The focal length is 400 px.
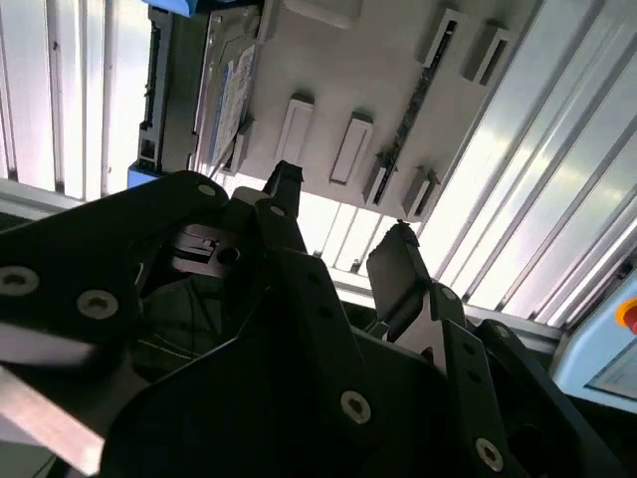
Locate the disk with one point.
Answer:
(224,91)

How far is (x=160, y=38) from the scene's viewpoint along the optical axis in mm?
143

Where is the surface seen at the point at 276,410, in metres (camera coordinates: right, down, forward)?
(-0.007, 0.029, 0.067)

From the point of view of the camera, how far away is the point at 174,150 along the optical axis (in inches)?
6.51

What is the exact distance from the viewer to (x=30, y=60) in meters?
0.294

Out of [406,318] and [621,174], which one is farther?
[621,174]

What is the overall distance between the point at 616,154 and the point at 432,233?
15.9 cm

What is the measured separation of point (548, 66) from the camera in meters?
0.286

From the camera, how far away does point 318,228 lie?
14.40 inches

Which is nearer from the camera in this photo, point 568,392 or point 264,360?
point 264,360

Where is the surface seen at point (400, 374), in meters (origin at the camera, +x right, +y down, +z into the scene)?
(0.018, 0.030, 0.085)

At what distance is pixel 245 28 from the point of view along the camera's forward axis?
0.649 ft

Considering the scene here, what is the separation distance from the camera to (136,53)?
0.289 metres

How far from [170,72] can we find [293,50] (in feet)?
0.493

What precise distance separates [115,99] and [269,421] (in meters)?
0.318

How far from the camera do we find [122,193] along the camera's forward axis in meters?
0.087

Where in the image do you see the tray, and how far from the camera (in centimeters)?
(339,61), 28.0 centimeters

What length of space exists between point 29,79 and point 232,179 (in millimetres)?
170

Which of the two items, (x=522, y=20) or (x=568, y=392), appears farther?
(x=568, y=392)
